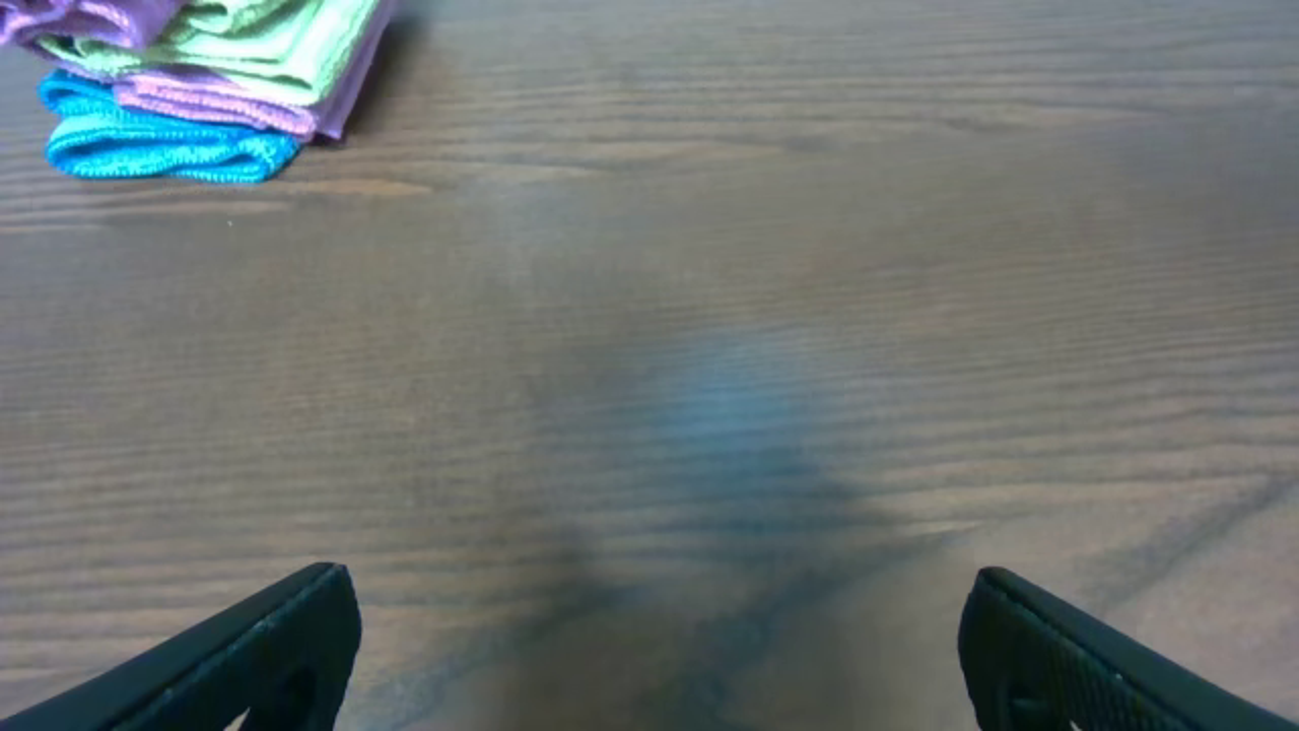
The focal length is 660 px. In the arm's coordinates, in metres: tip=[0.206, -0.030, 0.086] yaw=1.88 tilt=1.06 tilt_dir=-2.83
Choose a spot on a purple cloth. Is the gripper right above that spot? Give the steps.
Purple cloth: at (187, 92)
Spot straight below the gripper: (650, 700)
Gap right in the picture ~ -0.185 m
Gap up in the picture ~ 0.208 m
Picture right, in the arm's axes = (cos(yaw), sin(yaw)) = (cos(1.88), sin(1.88)) = (-0.304, 0.953)
Picture up, in the arm's axes = (-sin(yaw), cos(yaw)) = (-0.953, -0.304)
Move = gap right * picture right + gap up * picture up = -0.185 * (-0.304, 0.953) + 0.208 * (-0.953, -0.304) = (-0.142, -0.240) m
New position = tip + move = (0.206, -0.030) + (-0.142, -0.240) = (0.064, -0.270) m
Length of the move = sqrt((-0.142)**2 + (-0.240)**2) = 0.279 m
Lined up (within 0.02 m)? 0.279 >= 0.02, so no
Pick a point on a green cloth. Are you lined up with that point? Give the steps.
Green cloth: at (287, 57)
Spot straight below the gripper: (650, 700)
Gap right in the picture ~ -0.147 m
Gap up in the picture ~ 0.221 m
Picture right, in the arm's axes = (cos(yaw), sin(yaw)) = (cos(1.88), sin(1.88)) = (-0.304, 0.953)
Picture up, in the arm's axes = (-sin(yaw), cos(yaw)) = (-0.953, -0.304)
Move = gap right * picture right + gap up * picture up = -0.147 * (-0.304, 0.953) + 0.221 * (-0.953, -0.304) = (-0.166, -0.207) m
New position = tip + move = (0.206, -0.030) + (-0.166, -0.207) = (0.040, -0.237) m
Length of the move = sqrt((-0.166)**2 + (-0.207)**2) = 0.265 m
Lined up (within 0.02 m)? 0.265 >= 0.02, so no
